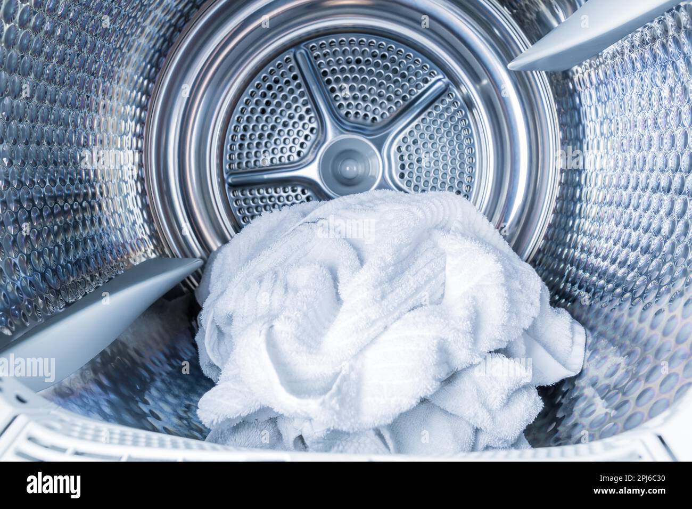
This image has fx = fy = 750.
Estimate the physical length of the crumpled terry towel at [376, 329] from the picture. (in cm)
36.0 centimetres
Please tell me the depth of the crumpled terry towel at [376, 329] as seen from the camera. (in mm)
682 millimetres
